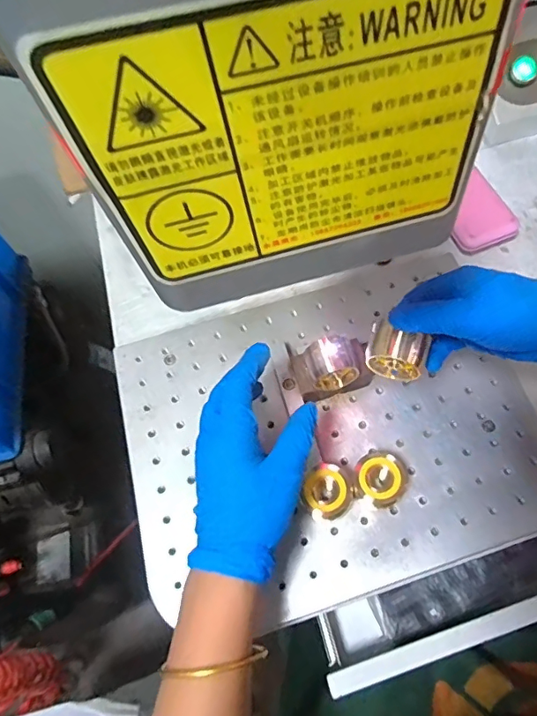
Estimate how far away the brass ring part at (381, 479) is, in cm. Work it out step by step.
Edges: (381, 452), (381, 506)
Real span ≈ 4.2 cm
Span in the image = 506 − 452 = 54 px
Focal length ≈ 490 px
Distance from the camera = focal length × real span / span in the image = 490 × 4.2 / 54 = 38.1 cm
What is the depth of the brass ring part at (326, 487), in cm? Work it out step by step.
Edges: (326, 463), (326, 519)
Real span ≈ 4.3 cm
Span in the image = 519 − 463 = 56 px
Distance from the camera = focal length × real span / span in the image = 490 × 4.3 / 56 = 37.6 cm
